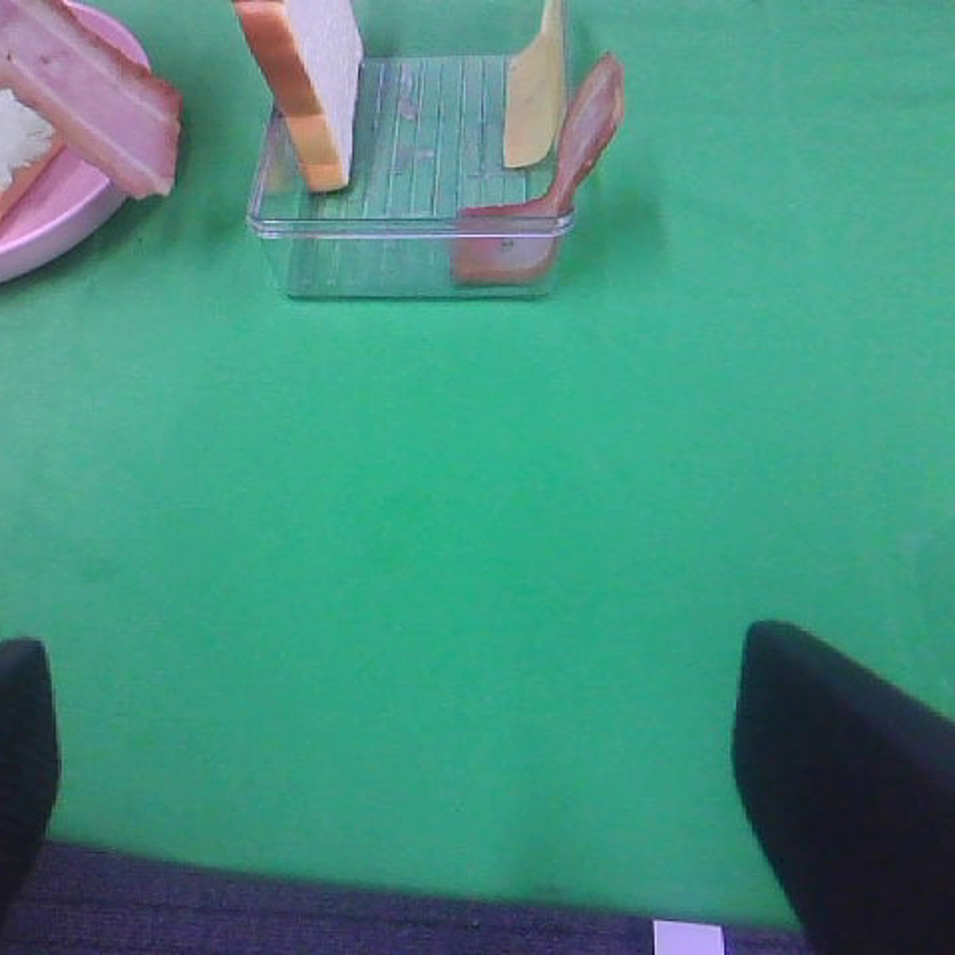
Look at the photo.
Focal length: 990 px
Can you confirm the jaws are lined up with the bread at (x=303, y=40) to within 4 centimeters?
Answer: Nope.
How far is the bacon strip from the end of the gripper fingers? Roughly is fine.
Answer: About 34 centimeters from the bacon strip.
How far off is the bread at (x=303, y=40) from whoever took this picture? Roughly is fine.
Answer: Its depth is about 42 centimeters.
